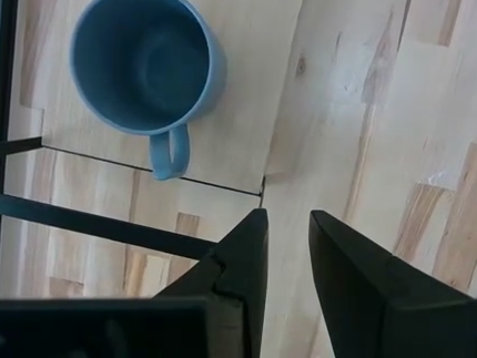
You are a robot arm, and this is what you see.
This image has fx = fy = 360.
Operator: Give the lateral move that would center the gripper on the grey-blue mug. (Unit: centimeters)
Robot: Left 10.0 centimeters
Operator: Find the depth of the grey-blue mug. (Unit: centimeters)
Robot: Approximately 29.5 centimeters
